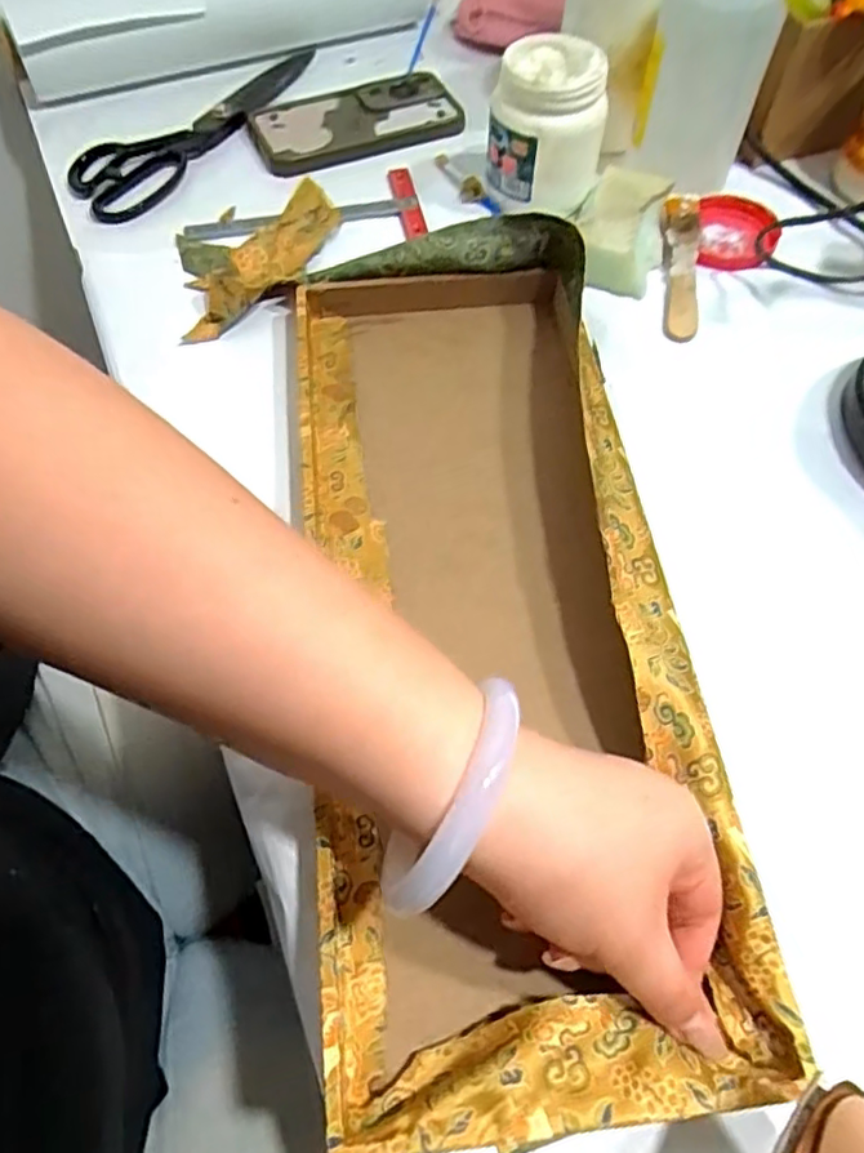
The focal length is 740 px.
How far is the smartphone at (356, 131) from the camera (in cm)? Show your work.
Opposite edges: (253, 147), (454, 98)
Real span across the view ≈ 16.4 cm
Span in the image = √((454 − 253)² + (147 − 98)²) = 207 px
Depth = focal length × real span ÷ span in the image = 740 × 16.4 ÷ 207 = 58.6 cm
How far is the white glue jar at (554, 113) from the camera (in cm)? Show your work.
Opposite edges: (556, 32), (538, 211)
Real span across the view ≈ 12.4 cm
Span in the image = √((556 − 538)² + (211 − 32)²) = 180 px
Depth = focal length × real span ÷ span in the image = 740 × 12.4 ÷ 180 = 51.0 cm
